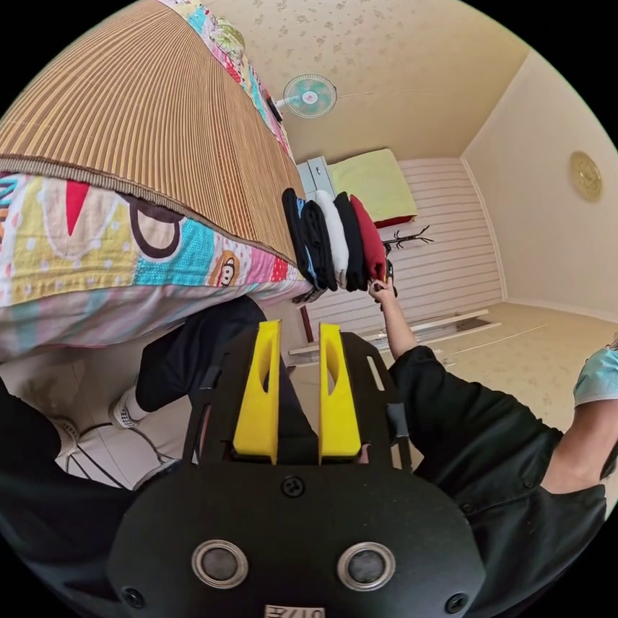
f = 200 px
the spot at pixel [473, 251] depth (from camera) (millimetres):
2464
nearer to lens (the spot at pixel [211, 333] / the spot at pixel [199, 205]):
spot at pixel [199, 205]
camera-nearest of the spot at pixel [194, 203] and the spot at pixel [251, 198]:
spot at pixel [194, 203]
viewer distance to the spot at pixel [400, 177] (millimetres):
2230
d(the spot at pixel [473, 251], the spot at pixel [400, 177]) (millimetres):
1559
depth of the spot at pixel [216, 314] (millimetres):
431
